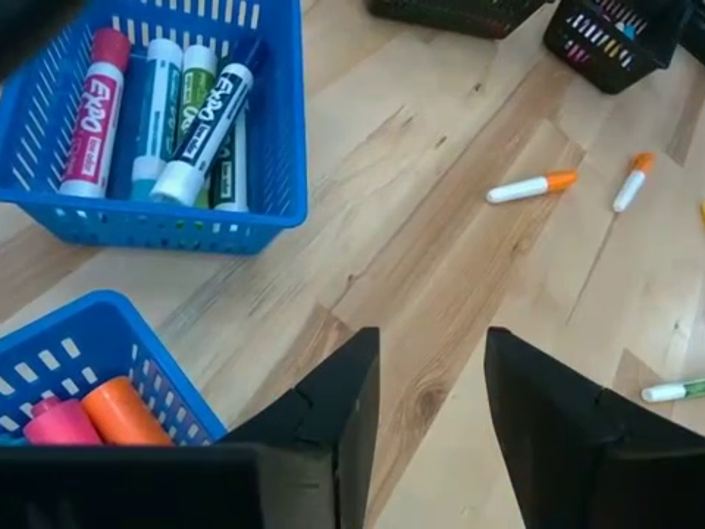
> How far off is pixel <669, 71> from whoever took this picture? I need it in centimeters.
49.0cm
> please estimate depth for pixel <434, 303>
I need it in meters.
0.270m
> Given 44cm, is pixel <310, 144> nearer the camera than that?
yes
